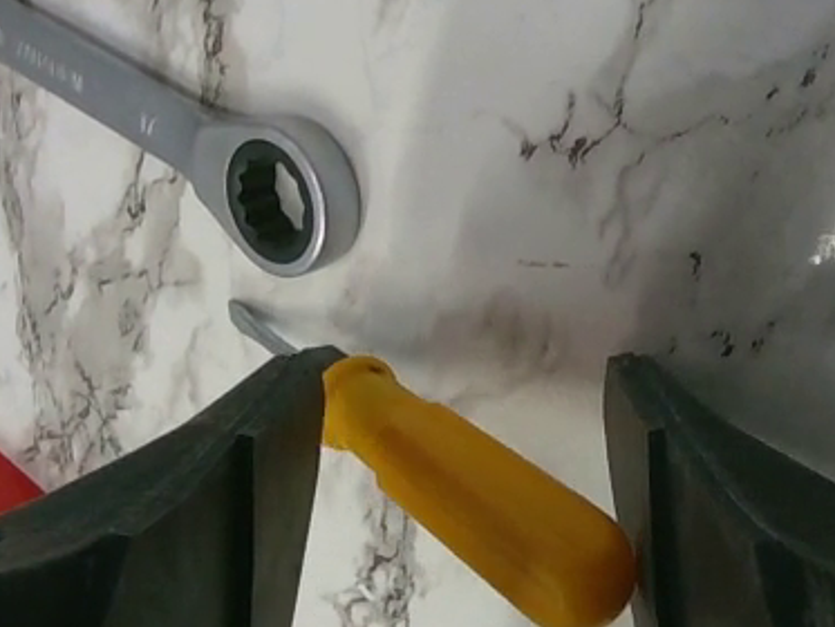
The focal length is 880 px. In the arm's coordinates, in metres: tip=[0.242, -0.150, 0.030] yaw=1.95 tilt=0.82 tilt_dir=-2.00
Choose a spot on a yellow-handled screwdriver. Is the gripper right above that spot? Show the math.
Yellow-handled screwdriver: at (542, 545)
Going straight down, the gripper lands at: (464, 376)
Offset right in the picture ≈ 0.031 m
Offset up in the picture ≈ -0.008 m
Picture right, in the arm's axes = (cos(yaw), sin(yaw)) = (cos(1.95), sin(1.95)) = (-0.370, 0.929)
Picture up, in the arm's axes = (-sin(yaw), cos(yaw)) = (-0.929, -0.370)
Move = offset right × picture right + offset up × picture up = 0.031 × (-0.370, 0.929) + (-0.008) × (-0.929, -0.370) = (-0.004, 0.032) m
Goal = tip + move = (0.242, -0.150) + (-0.004, 0.032) = (0.238, -0.118) m
Distance to move = √((-0.004)² + 0.032²) = 0.032 m
Lined up (within 0.02 m)? 0.032 ≥ 0.02, so no
